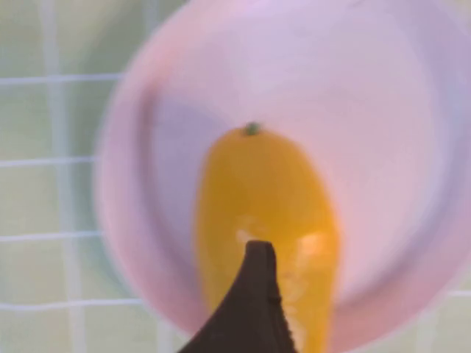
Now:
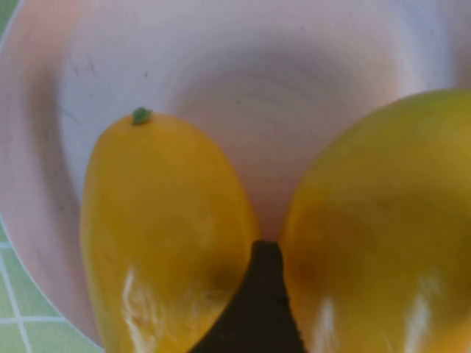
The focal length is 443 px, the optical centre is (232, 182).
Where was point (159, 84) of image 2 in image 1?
[226, 103]
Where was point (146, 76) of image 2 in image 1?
[215, 96]
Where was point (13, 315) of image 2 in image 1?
[66, 300]
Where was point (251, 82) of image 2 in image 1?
[300, 105]
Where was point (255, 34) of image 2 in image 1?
[306, 68]
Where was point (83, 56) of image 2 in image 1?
[166, 78]
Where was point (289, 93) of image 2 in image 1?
[329, 114]
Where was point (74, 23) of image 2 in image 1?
[163, 52]
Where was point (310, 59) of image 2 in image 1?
[347, 89]
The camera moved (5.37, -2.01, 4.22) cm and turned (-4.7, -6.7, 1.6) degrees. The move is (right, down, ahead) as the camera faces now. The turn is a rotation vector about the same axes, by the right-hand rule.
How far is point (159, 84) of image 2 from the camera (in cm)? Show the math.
Same point in image 1: (226, 103)
Lens distortion: small
With the camera's turn undone = (226, 103) rotated by (4.7, 6.7, -1.6) degrees = (276, 64)
Parallax in x = 276 - 159 = 117 px
Pixels from centre = 276 - 232 = 44 px
Depth = (focal length × move right - pixels from centre × move ahead) / parallax = (443 × 5.37 - 44 × 4.22) / 117 = (2378.91 - 185.68) / 117 = 2193.23 / 117 = 18.7 cm
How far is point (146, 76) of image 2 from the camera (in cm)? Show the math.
Same point in image 1: (215, 96)
Lens distortion: small
With the camera's turn undone = (215, 96) rotated by (4.7, 6.7, -1.6) degrees = (264, 57)
Parallax in x = 264 - 146 = 118 px
Pixels from centre = 264 - 232 = 32 px
Depth = (focal length × move right - pixels from centre × move ahead) / parallax = (443 × 5.37 - 32 × 4.22) / 118 = (2378.91 - 135.04) / 118 = 2243.87 / 118 = 19.0 cm
